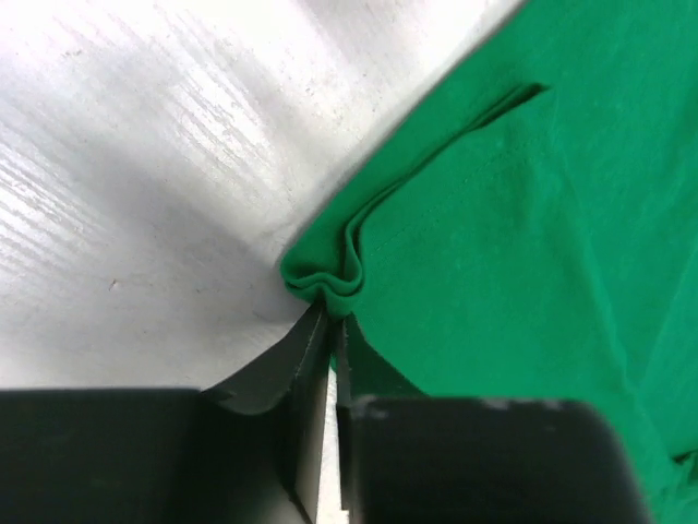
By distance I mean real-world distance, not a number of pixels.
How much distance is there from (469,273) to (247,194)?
3.74 inches

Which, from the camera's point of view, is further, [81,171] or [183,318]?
[183,318]

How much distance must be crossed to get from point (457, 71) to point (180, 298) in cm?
11.5

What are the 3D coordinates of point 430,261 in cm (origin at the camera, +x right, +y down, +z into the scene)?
(3.2, -0.2, 16.4)

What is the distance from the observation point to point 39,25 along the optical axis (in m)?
0.09

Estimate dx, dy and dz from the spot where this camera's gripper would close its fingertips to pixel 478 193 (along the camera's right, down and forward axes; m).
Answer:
(0.054, -0.045, 0.012)

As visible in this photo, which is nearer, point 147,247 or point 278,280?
point 147,247

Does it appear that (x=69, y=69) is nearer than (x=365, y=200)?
Yes

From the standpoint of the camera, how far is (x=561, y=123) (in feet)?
0.55

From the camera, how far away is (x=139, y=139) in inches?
4.31

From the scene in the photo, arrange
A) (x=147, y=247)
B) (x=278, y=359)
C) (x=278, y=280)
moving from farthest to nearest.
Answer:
(x=278, y=280) > (x=147, y=247) > (x=278, y=359)

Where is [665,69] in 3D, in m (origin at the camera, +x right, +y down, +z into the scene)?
(0.134, -0.083, 0.178)

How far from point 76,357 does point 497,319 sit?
0.526 ft

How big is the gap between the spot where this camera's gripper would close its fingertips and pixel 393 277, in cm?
2.8

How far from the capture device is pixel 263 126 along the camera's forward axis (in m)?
0.12

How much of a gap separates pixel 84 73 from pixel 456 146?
11.2 cm

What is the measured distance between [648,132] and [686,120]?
0.078 ft

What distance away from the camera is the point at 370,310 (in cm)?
16.1

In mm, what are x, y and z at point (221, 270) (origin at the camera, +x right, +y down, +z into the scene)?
(-38, 1, 132)

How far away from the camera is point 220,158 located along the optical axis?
120 mm

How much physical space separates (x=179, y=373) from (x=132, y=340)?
0.02 m

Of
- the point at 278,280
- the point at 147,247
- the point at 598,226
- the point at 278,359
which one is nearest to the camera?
the point at 278,359

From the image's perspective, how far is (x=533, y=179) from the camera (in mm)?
166

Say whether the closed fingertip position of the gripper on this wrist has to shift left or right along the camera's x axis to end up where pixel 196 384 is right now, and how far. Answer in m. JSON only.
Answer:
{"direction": "left", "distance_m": 0.045}

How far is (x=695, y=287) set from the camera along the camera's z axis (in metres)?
0.25

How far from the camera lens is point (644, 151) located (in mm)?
190

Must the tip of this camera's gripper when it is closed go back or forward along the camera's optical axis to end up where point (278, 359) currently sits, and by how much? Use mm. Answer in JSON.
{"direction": "back", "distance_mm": 55}
